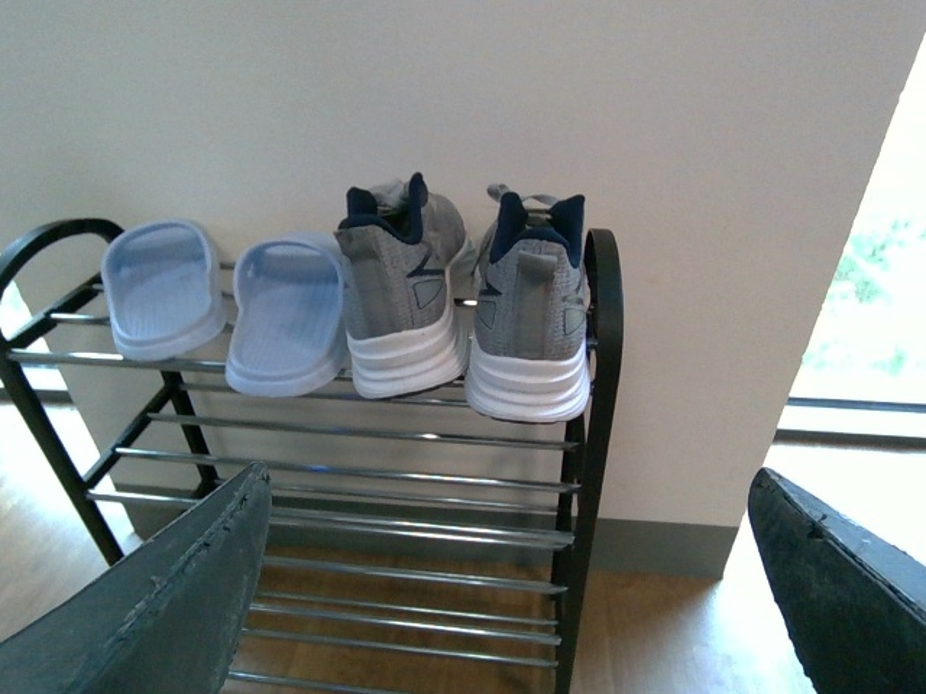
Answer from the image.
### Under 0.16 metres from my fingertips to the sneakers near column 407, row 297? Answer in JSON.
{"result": false}

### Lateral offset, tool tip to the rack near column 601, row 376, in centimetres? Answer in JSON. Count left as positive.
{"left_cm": -8.1}

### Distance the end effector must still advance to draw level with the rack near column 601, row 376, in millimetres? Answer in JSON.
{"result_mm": 243}

